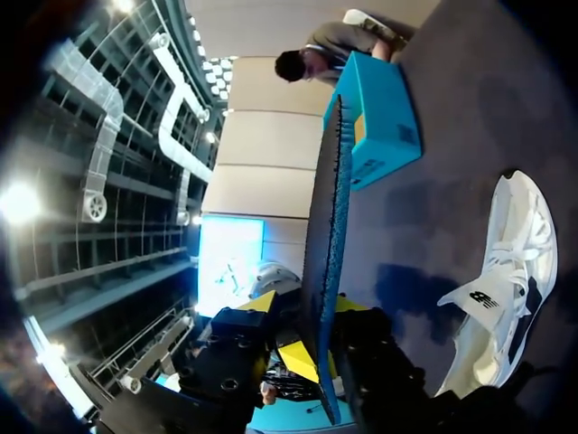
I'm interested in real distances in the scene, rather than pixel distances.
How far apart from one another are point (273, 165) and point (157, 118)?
4519 millimetres

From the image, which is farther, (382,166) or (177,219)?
(177,219)

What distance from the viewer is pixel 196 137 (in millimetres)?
5635

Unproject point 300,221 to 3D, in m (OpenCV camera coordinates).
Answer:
(-0.014, -0.014, 1.940)

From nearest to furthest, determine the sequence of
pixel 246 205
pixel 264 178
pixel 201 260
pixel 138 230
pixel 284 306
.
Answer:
pixel 284 306
pixel 201 260
pixel 246 205
pixel 264 178
pixel 138 230

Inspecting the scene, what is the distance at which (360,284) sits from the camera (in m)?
0.60

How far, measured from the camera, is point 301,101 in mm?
2090

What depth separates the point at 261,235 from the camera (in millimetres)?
1771

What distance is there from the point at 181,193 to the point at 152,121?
271.1 cm

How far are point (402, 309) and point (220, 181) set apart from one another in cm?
207.1

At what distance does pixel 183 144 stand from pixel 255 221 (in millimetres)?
5482

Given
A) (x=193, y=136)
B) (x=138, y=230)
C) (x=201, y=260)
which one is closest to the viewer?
(x=201, y=260)

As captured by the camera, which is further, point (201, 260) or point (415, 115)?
point (201, 260)

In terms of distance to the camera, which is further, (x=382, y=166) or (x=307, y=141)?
(x=307, y=141)

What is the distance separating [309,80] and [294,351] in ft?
3.63

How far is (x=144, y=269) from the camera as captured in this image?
14.390 ft

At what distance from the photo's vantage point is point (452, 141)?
235 mm

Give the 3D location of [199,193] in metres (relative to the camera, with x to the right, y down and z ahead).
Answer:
(-3.870, -1.074, 6.392)

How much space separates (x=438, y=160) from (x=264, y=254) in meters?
1.78

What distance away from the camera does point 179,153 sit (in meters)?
4.61

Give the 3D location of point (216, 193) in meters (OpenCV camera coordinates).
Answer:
(-0.920, -0.316, 1.890)

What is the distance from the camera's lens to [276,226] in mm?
1897

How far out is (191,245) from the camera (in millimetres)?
6259
